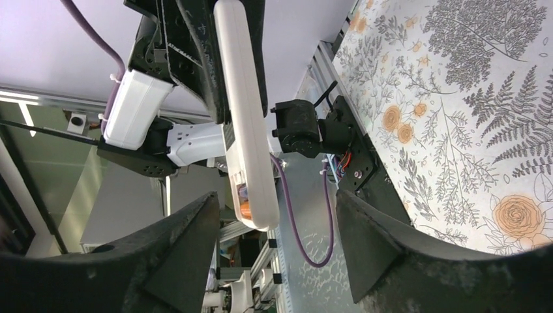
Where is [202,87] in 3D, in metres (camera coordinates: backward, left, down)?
(-0.176, 0.048, -0.046)

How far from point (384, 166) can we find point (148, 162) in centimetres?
37.7

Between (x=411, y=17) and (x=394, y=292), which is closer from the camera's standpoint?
(x=394, y=292)

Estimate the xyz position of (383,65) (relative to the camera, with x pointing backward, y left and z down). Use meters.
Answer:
(-0.467, -0.173, -0.157)

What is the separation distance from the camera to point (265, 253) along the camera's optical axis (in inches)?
34.69

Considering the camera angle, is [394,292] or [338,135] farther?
[338,135]

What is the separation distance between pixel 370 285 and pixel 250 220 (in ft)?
0.24

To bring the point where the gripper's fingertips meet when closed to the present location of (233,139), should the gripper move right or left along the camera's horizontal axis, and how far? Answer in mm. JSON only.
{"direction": "left", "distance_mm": 25}

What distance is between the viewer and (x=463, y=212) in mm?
308

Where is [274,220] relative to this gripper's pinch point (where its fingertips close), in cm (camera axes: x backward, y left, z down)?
(0.5, 0.2, 1.3)

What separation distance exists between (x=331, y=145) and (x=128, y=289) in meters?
0.46

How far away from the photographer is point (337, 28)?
2.257 feet

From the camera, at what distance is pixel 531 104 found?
257mm

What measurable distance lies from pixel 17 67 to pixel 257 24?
770 mm

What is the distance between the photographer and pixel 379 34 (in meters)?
0.48

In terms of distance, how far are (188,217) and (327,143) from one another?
0.41 metres

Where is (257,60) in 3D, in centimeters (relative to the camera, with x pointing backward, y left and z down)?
(-16.6, 1.3, -5.9)

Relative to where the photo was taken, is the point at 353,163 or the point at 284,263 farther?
the point at 284,263

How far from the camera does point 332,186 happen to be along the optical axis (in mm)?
577

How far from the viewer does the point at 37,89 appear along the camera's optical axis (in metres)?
0.70

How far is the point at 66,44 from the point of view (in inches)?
24.61

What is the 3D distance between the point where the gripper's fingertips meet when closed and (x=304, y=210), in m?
0.56

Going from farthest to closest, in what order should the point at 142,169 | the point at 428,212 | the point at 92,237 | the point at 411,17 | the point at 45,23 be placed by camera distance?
the point at 92,237 > the point at 45,23 > the point at 142,169 > the point at 411,17 > the point at 428,212

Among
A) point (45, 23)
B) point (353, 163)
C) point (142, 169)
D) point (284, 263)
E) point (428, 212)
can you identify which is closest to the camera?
point (428, 212)

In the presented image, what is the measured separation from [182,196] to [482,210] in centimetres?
241.5

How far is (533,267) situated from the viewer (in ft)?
0.12

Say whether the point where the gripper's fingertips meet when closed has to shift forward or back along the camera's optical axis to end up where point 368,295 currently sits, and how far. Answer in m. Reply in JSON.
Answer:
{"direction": "back", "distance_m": 0.053}
